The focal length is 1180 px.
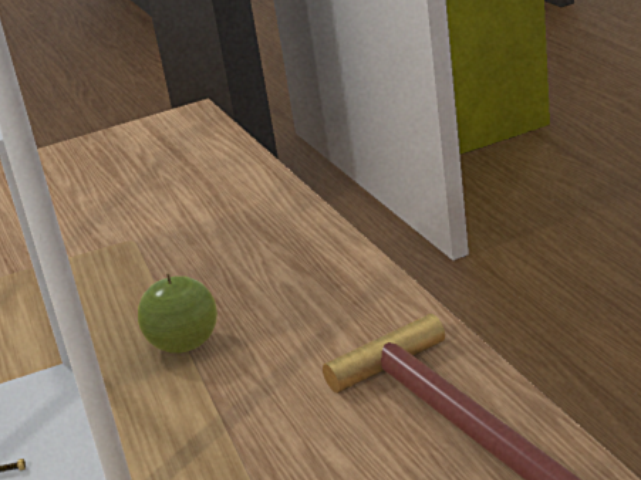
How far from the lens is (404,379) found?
96.8cm

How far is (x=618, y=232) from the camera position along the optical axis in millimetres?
2374

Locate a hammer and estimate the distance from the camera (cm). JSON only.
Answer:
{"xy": [473, 421], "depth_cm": 89.7}

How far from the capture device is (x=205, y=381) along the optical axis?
3.394 ft

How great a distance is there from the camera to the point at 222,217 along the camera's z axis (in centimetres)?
130.3

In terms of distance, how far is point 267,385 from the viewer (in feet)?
3.33

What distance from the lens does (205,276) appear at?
1196 millimetres

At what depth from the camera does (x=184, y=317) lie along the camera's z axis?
40.79 inches
